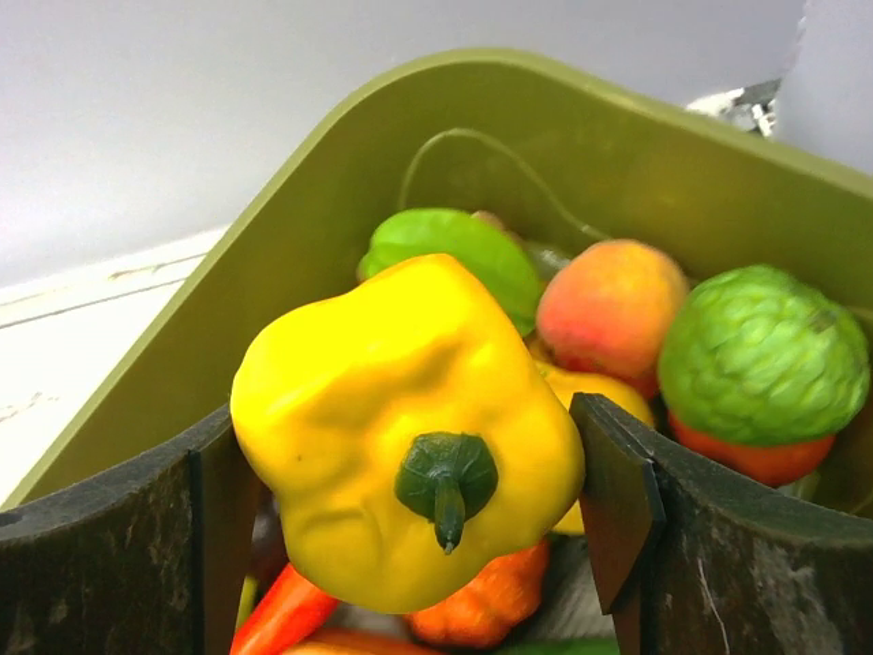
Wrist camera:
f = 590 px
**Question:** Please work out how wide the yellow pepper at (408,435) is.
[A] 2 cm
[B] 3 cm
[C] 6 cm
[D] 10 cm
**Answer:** [C]

